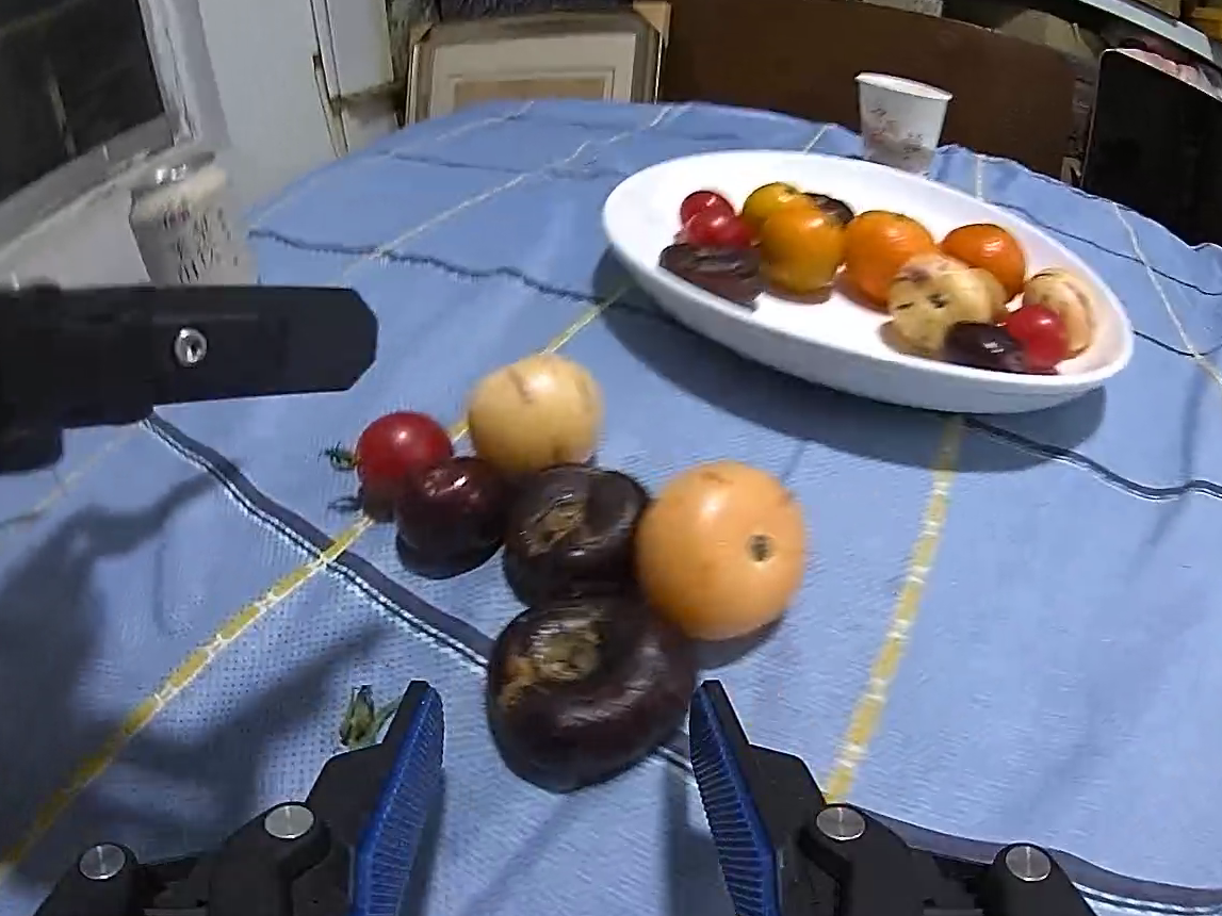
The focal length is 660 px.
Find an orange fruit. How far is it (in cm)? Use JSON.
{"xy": [720, 550], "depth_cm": 14.1}
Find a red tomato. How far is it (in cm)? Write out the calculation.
Position in the image: (404, 444)
Opposite edges: (359, 478), (434, 420)
Apparent size = sqrt((434 - 359)^2 + (478 - 420)^2) = 95 px
Real size ≈ 2.9 cm
Distance from the camera = focal length * real size / apparent size = 660 * 2.9 / 95 = 20.1 cm
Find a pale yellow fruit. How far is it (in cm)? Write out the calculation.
Position in the image: (534, 413)
Opposite edges: (465, 425), (602, 400)
Apparent size = sqrt((602 - 465)^2 + (425 - 400)^2) = 139 px
Real size ≈ 4.0 cm
Distance from the camera = focal length * real size / apparent size = 660 * 4.0 / 139 = 19.0 cm
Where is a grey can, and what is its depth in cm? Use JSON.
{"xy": [186, 224], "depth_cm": 27.8}
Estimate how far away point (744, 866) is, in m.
0.078
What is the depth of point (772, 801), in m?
0.082
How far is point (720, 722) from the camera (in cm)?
10.5
